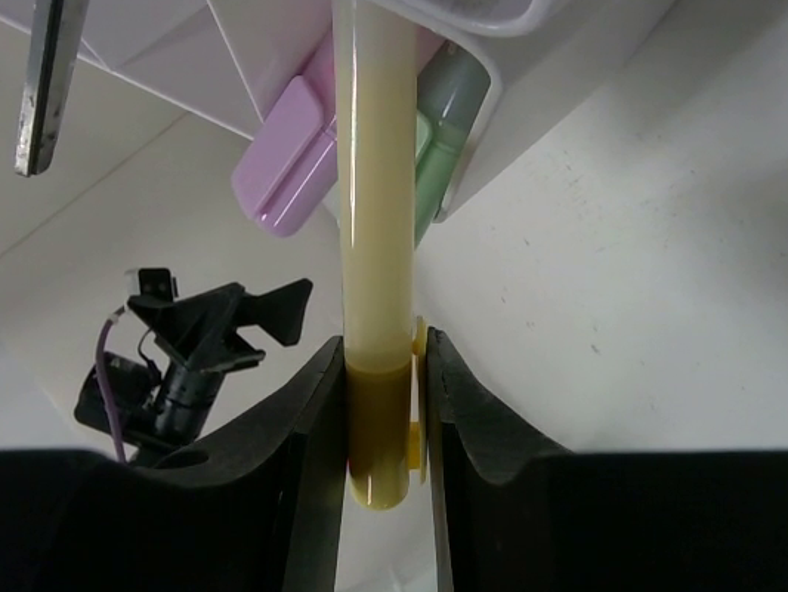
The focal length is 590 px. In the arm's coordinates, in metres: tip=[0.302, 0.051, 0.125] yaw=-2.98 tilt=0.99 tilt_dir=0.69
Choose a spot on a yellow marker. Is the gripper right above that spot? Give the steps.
Yellow marker: pixel (376, 91)
Spot straight below the gripper: (680, 122)
Gap right in the image ~ -0.028 m
Gap up in the image ~ 0.061 m
Image right, in the arm's axes = (cos(yaw), sin(yaw)) = (cos(-2.98), sin(-2.98)) = (-0.987, -0.161)
Image up, in the arm's axes = (-sin(yaw), cos(yaw)) = (0.161, -0.987)
Move = gap right * image right + gap up * image up = -0.028 * (-0.987, -0.161) + 0.061 * (0.161, -0.987) = (0.037, -0.056) m
New position = tip + move = (0.302, 0.051) + (0.037, -0.056) = (0.339, -0.005) m
Length of the move = sqrt(0.037**2 + (-0.056)**2) = 0.067 m
Lined up (within 0.02 m)? 0.067 >= 0.02, so no
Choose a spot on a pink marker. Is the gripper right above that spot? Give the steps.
Pink marker: pixel (284, 175)
Spot straight below the gripper: (680, 122)
Gap right in the image ~ -0.048 m
Gap up in the image ~ 0.016 m, ignoring height (the point only appears below the landing spot because of the viewpoint)
Image right, in the arm's axes = (cos(yaw), sin(yaw)) = (cos(-2.98), sin(-2.98)) = (-0.987, -0.161)
Image up, in the arm's axes = (-sin(yaw), cos(yaw)) = (0.161, -0.987)
Move = gap right * image right + gap up * image up = -0.048 * (-0.987, -0.161) + 0.016 * (0.161, -0.987) = (0.050, -0.008) m
New position = tip + move = (0.302, 0.051) + (0.050, -0.008) = (0.352, 0.043) m
Length of the move = sqrt(0.050**2 + (-0.008)**2) = 0.051 m
Lined up (within 0.02 m)? 0.051 >= 0.02, so no
